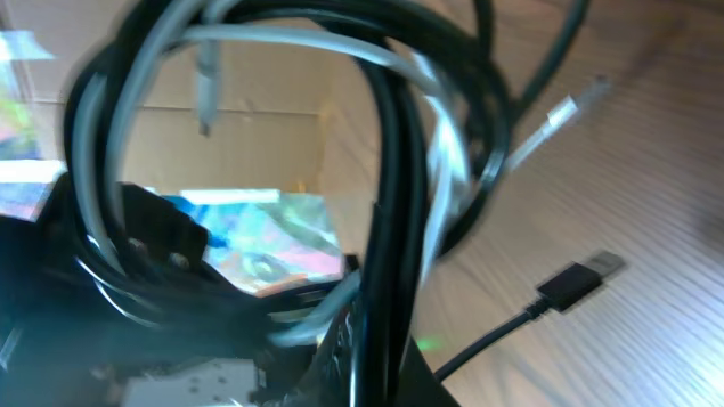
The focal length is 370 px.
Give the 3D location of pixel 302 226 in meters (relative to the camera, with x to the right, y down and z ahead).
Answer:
(-0.168, 0.064, 1.047)

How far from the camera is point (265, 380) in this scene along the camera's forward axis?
409 millimetres

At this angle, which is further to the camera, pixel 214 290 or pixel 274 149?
pixel 274 149

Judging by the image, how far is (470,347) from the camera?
0.293m

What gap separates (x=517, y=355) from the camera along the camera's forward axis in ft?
0.836

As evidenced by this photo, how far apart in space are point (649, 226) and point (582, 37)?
0.107 meters

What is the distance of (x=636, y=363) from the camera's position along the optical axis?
175 mm

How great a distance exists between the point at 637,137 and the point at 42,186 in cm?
104.8

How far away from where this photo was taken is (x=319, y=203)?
1017mm

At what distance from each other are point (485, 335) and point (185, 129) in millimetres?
776

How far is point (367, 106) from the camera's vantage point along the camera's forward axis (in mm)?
565

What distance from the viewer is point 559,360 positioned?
22.0 centimetres

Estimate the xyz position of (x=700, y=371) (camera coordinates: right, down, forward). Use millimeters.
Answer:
(138, 68, 151)

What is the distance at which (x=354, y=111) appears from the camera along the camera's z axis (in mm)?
636

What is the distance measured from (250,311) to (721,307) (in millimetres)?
178

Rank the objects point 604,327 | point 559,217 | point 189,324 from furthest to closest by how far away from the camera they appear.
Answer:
point 559,217 > point 604,327 > point 189,324

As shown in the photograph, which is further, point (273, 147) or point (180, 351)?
point (273, 147)

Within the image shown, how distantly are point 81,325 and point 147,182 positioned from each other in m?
0.858

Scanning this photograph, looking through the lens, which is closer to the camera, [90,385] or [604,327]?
[90,385]

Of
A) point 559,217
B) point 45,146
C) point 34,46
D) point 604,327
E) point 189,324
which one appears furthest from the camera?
point 45,146

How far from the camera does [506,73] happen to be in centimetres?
26.0

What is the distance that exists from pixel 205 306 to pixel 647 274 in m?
0.189

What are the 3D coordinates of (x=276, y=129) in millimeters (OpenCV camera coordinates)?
(-202, -175, 870)
